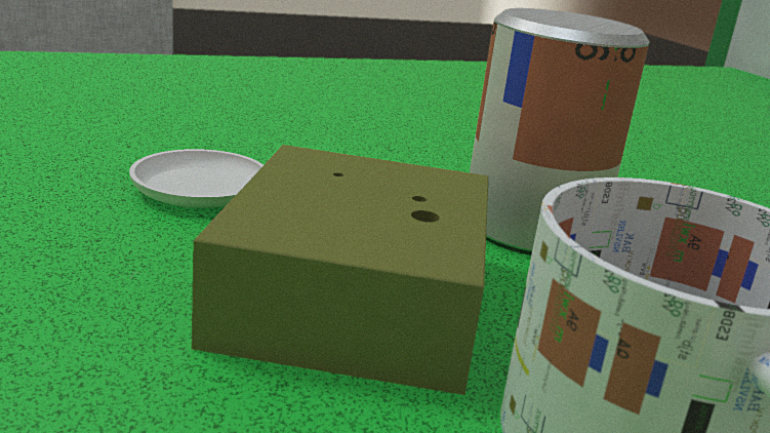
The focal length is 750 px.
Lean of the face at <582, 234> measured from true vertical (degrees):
0
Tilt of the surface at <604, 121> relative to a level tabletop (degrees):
90
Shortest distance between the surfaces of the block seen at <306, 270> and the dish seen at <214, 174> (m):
0.02
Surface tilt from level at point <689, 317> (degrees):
90
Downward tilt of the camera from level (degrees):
23
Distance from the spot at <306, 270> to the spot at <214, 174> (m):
0.18
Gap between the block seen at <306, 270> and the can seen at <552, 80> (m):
0.02
